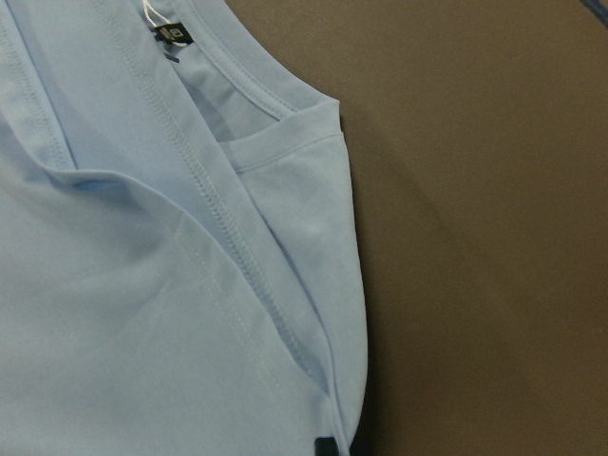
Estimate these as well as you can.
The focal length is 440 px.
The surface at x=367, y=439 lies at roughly nineteen centimetres from the camera.
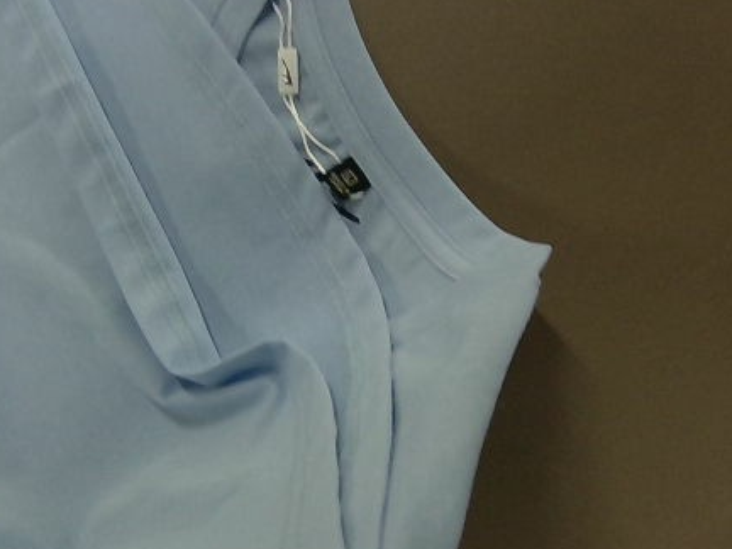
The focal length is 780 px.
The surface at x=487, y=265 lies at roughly thirty centimetres from the camera.
